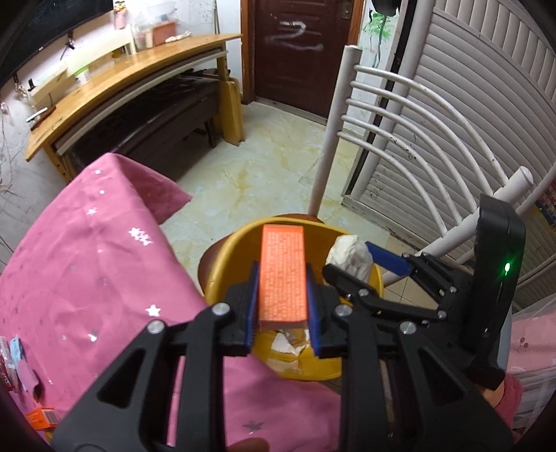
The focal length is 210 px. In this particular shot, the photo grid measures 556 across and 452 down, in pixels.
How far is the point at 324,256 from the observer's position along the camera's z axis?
0.355 metres

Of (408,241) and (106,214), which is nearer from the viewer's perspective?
(106,214)

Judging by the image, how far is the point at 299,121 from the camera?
159.8cm

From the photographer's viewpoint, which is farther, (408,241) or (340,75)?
(408,241)

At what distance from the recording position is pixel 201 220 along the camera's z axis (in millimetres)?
1058

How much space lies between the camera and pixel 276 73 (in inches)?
57.02

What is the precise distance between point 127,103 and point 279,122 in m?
1.131

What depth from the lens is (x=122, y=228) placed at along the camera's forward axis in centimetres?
16.8

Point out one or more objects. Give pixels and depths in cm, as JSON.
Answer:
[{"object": "orange box", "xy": [283, 274], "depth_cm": 10.5}]

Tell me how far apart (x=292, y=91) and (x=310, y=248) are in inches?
62.78

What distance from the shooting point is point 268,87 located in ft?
5.229

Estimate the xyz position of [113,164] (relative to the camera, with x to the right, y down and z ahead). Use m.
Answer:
(-0.226, -0.075, 0.216)

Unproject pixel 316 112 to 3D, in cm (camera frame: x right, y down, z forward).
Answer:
(28.0, -86.1, 155.1)

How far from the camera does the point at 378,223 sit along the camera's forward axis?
3.491 ft

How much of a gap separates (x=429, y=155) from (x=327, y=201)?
615mm

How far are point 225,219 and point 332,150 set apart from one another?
76.9 cm

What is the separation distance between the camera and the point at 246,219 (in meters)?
1.077
